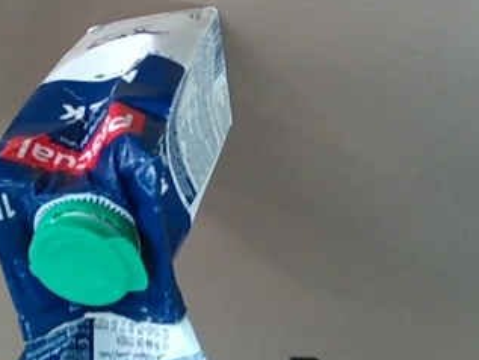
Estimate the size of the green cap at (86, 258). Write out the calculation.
True size ~ 3.3 cm
Endpoints: (75, 195), (94, 304)
Size in pixels = sqrt((94 - 75)**2 + (304 - 195)**2) = 111 px
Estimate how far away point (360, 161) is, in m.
0.346
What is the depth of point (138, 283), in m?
0.162
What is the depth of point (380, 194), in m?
0.354
